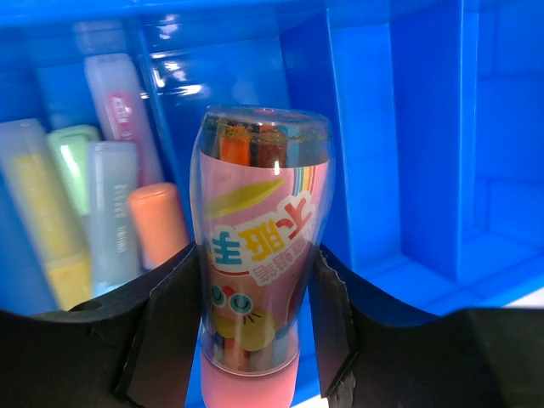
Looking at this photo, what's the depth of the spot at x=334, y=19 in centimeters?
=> Around 17.8 centimetres
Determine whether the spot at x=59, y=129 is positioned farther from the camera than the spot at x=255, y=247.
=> Yes
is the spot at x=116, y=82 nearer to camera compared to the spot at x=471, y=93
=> Yes
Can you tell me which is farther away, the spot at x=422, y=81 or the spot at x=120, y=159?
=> The spot at x=422, y=81
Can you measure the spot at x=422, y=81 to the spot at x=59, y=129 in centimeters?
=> Around 21.4 centimetres
